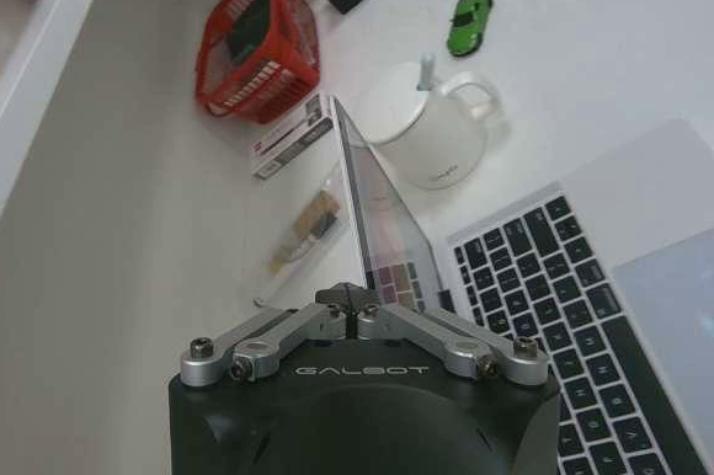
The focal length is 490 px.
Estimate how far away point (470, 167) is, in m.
0.448
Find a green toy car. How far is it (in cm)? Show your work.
Pixel: (470, 17)
Edge pixels: (453, 16), (485, 25)
Apparent size = √((485 - 453)² + (25 - 16)²) = 33 px
True size ≈ 3.7 cm
Depth = focal length · true size / apparent size = 490 · 3.7 / 33 = 54.9 cm
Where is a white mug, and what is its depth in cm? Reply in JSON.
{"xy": [430, 137], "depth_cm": 41.5}
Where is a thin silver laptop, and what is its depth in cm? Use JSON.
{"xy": [566, 291], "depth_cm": 34.5}
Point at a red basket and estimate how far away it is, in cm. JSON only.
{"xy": [259, 57], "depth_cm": 63.8}
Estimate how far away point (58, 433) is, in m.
0.400
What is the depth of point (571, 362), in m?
0.323
